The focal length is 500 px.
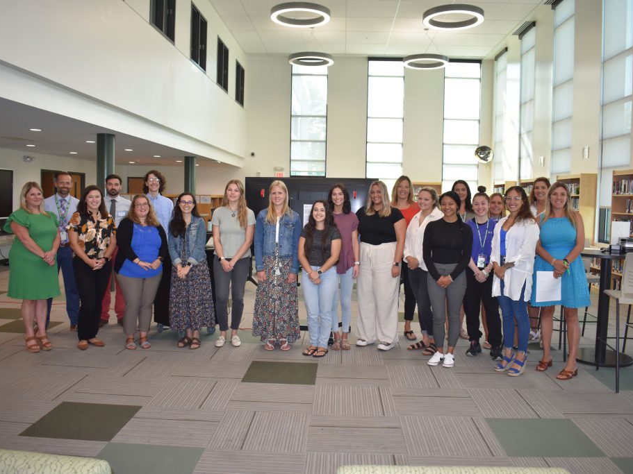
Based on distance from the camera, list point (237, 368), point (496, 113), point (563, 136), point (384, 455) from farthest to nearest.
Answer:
point (496, 113) > point (563, 136) > point (237, 368) > point (384, 455)

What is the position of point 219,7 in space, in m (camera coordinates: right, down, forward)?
(-2.22, -5.29, 11.60)

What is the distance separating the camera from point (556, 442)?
2.92 meters

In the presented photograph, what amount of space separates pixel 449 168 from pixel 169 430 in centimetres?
1400

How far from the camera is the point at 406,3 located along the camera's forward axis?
36.5ft

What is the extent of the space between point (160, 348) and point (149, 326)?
229mm

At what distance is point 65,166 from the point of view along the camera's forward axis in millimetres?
13108

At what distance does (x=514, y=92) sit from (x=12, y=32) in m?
12.3

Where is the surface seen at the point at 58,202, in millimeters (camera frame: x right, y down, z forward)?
(-2720, -359, 5322)

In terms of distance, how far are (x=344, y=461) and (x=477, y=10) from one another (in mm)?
9627

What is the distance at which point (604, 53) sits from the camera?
879cm

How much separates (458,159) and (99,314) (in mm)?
13058

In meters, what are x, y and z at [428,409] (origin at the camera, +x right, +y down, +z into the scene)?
(0.75, 1.16, 3.37)

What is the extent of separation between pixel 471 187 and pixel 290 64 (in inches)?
268

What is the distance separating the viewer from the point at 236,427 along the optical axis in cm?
308

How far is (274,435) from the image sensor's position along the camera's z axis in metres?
2.97

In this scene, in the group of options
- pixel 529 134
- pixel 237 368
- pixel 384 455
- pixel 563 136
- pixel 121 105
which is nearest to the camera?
pixel 384 455

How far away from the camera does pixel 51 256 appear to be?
4423 mm

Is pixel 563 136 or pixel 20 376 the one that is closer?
pixel 20 376

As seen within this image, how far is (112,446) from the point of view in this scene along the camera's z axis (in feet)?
9.20

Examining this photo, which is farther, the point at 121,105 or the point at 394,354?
the point at 121,105

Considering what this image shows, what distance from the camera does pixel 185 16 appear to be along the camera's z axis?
9537 mm

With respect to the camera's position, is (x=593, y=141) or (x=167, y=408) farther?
(x=593, y=141)
